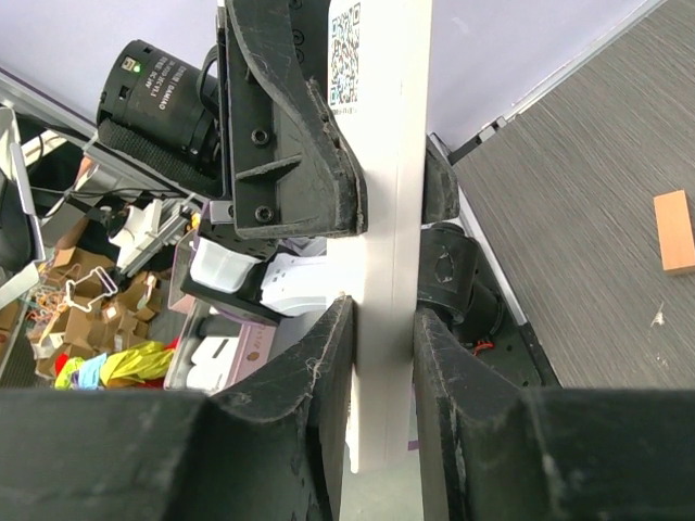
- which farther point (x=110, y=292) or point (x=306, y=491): point (x=110, y=292)
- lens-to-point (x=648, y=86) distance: 0.467 m
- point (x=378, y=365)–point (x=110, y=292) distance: 3.523 m
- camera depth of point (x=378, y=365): 0.145 m
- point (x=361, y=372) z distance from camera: 0.145 m
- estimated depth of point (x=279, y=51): 0.164 m
